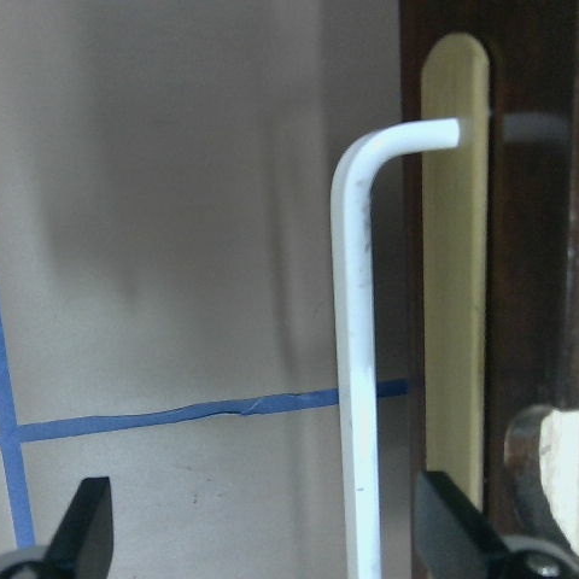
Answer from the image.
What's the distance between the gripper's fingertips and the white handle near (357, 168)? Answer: roughly 9.4 cm
